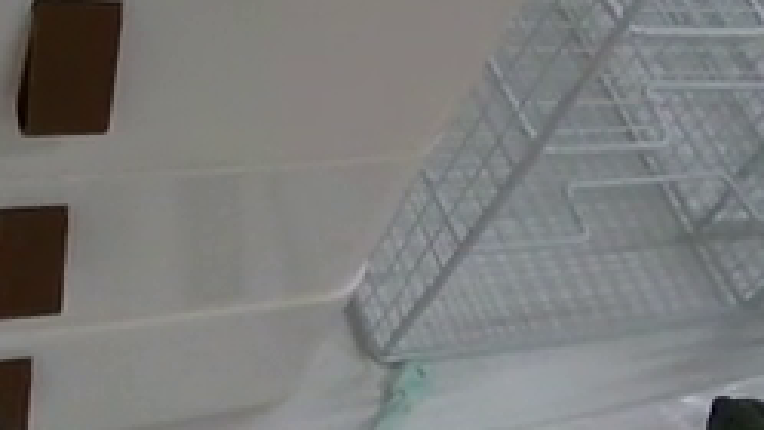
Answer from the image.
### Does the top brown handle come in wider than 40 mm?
No.

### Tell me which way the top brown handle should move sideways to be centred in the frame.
right

